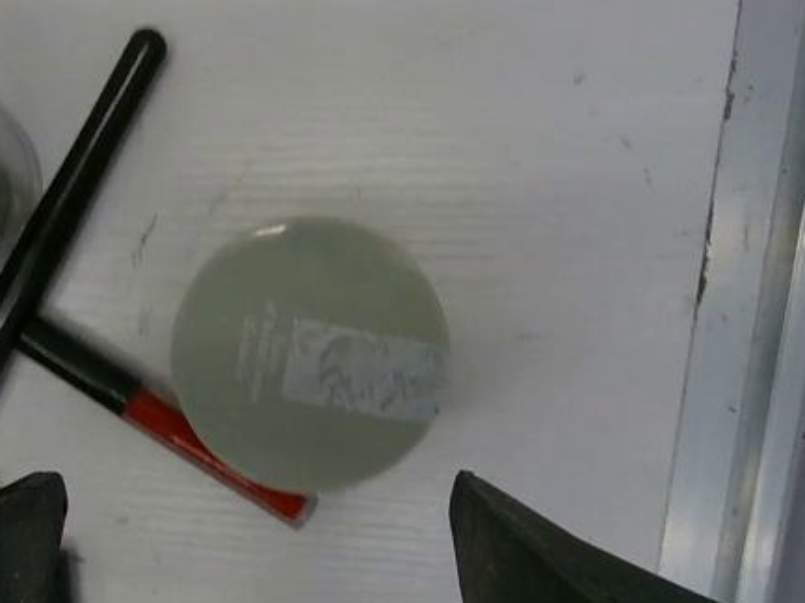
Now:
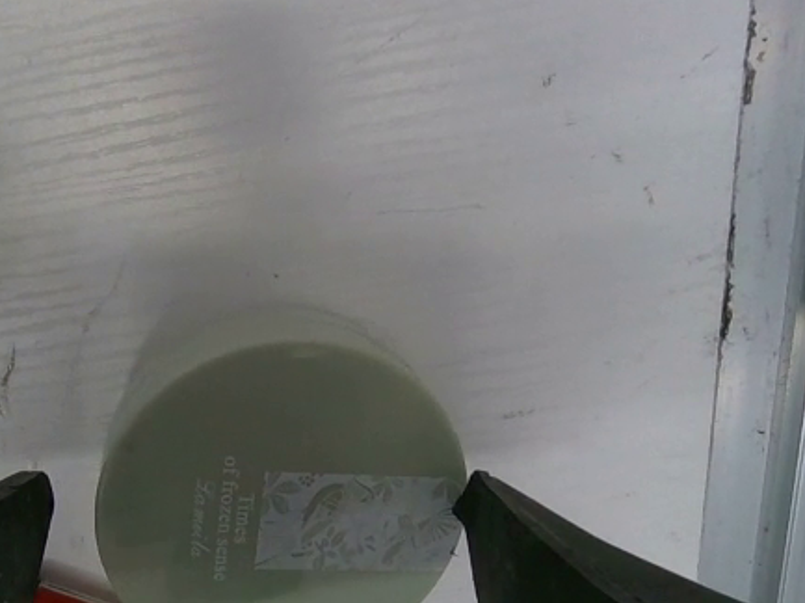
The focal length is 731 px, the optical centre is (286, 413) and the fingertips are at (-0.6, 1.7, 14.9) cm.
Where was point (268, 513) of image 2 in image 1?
[294, 352]
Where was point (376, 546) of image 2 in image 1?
[375, 394]
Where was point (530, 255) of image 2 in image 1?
[552, 209]
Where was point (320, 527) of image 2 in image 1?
[333, 370]
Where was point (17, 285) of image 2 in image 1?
[171, 168]
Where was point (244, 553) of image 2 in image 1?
[274, 383]
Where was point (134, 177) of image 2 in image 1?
[272, 103]
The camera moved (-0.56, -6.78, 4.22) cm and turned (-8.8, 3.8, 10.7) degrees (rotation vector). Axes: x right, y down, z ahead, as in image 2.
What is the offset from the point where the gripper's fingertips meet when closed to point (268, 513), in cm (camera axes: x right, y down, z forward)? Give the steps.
In image 1: (294, 352)
Lens distortion: small
Without the rotation = (294, 352) rotated by (8.8, -3.8, -10.7) degrees = (223, 241)
Parallax in y = 241 - 513 = -272 px
Pixels from centre = 241 - 413 = -172 px
Depth = (focal length * move down - pixels from centre * move ahead) / parallax = (731 * (-6.78) - (-172) * 4.22) / (-272) = (-4956.18 - (-725.84)) / (-272) = -4230.34 / (-272) = 15.6 cm
Right of the camera = (x - centre x) * depth / focal length = (268 - 286) * 15.6 / 731 = -0.4 cm
Down from the camera = (y - centre y) * depth / focal length = (513 - 413) * 15.6 / 731 = 2.1 cm
From the fingertips = (right, down, depth) - fingertips = (-0.4, 2.1, 15.6) - (-0.6, 1.7, 14.9) = (0.2, 0.4, 0.7) cm
Between the fingers? yes
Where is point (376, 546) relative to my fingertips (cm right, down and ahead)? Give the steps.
In image 1: (375, 394)
Lens distortion: small
Without the rotation = (375, 394) rotated by (8.8, -3.8, -10.7) degrees = (312, 269)
Parallax in y = 269 - 546 = -277 px
Pixels from centre = 269 - 413 = -144 px
Depth = (focal length * move down - pixels from centre * move ahead) / parallax = (731 * (-6.78) - (-144) * 4.22) / (-277) = (-4956.18 - (-607.68)) / (-277) = -4348.5 / (-277) = 15.7 cm
Right of the camera = (x - centre x) * depth / focal length = (376 - 286) * 15.7 / 731 = 1.9 cm
Down from the camera = (y - centre y) * depth / focal length = (546 - 413) * 15.7 / 731 = 2.9 cm
From the fingertips = (right, down, depth) - fingertips = (1.9, 2.9, 15.7) - (-0.6, 1.7, 14.9) = (2.5, 1.2, 0.8) cm
Between the fingers? maybe
